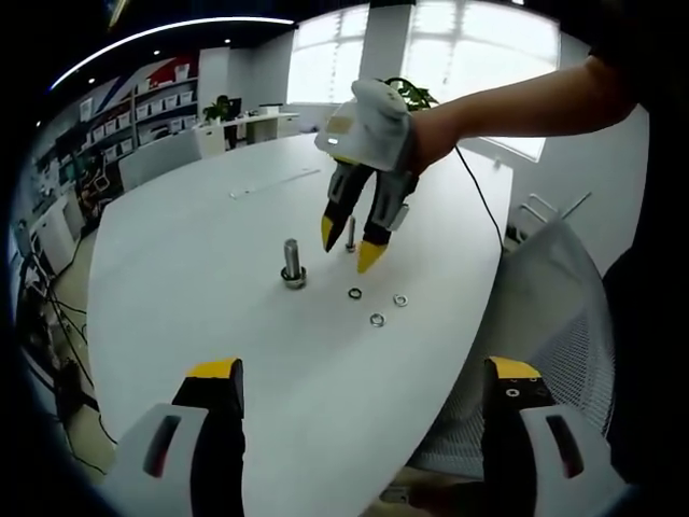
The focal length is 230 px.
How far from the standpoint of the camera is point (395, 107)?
0.136 meters

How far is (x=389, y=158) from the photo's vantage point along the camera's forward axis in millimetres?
176

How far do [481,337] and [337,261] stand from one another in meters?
0.247

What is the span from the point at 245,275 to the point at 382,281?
202mm

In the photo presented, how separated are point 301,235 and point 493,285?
36.7 cm

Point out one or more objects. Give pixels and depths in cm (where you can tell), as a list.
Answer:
- large bolt [292, 264]: 28.1 cm
- thinner bolt [350, 231]

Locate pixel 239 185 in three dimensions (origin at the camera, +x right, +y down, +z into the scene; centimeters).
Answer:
(-33.2, -22.1, 55.9)

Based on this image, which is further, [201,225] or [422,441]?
[201,225]

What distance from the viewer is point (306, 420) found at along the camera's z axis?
0.174 metres

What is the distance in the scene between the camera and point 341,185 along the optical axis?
0.825 feet

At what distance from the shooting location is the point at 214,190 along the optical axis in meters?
0.532

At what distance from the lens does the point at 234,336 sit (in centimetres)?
23.0

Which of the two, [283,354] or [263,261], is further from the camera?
[263,261]

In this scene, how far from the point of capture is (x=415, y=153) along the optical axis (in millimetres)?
205

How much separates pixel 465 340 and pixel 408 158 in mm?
230

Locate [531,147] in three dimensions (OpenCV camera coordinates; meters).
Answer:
(1.819, -1.219, 1.622)

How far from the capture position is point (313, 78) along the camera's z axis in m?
2.659

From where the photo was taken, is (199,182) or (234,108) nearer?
(199,182)
